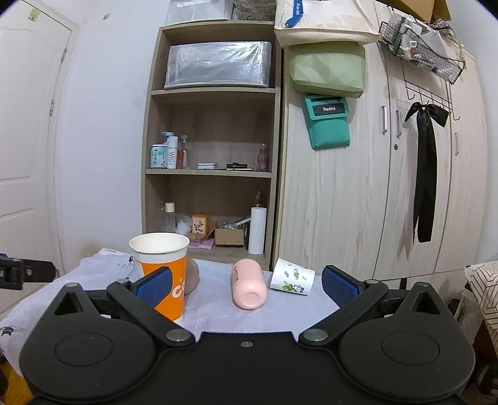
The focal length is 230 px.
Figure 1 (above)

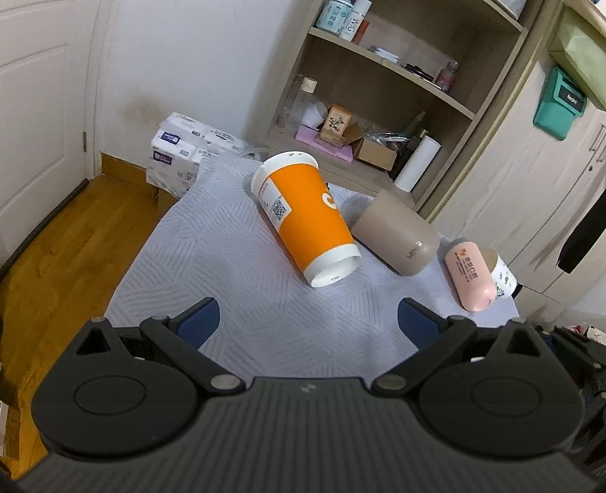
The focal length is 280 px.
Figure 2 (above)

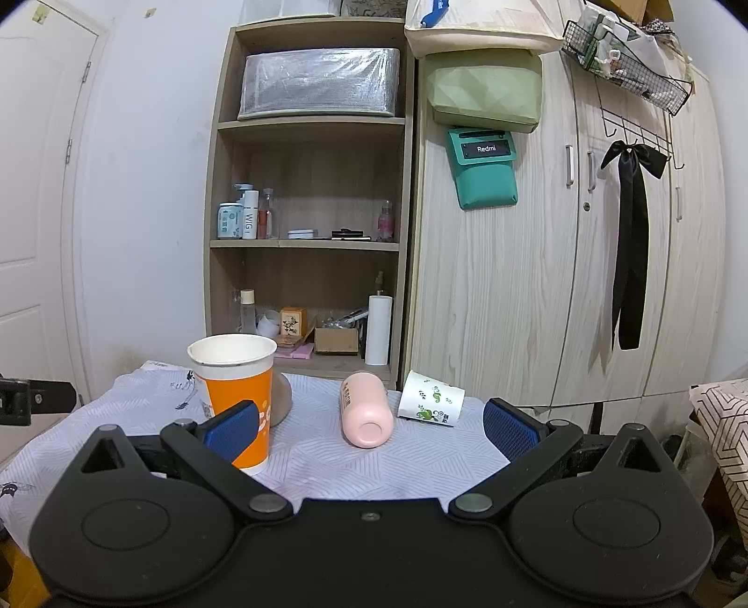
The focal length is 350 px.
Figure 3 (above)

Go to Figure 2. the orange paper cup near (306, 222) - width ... 70 mm
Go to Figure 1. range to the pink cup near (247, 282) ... 388 mm
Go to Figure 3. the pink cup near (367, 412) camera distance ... 389 mm
